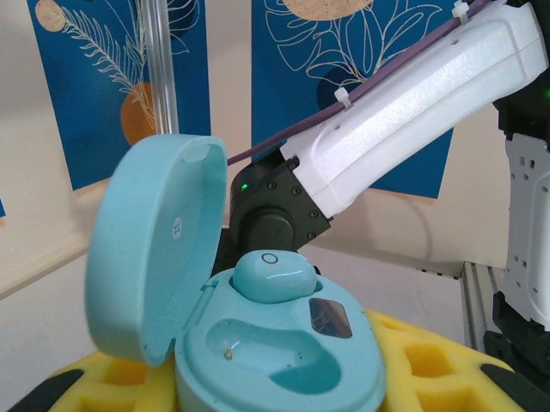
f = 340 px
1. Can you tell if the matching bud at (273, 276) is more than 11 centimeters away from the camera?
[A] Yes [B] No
B
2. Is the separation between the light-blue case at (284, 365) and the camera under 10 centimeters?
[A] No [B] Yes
B
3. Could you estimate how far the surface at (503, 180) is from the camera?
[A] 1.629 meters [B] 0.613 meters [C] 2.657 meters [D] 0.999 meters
B
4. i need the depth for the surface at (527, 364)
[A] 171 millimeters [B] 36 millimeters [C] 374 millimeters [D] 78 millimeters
C
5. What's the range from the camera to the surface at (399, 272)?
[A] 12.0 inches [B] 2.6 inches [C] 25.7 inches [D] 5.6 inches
C
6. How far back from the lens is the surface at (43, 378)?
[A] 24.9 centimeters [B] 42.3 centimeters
B
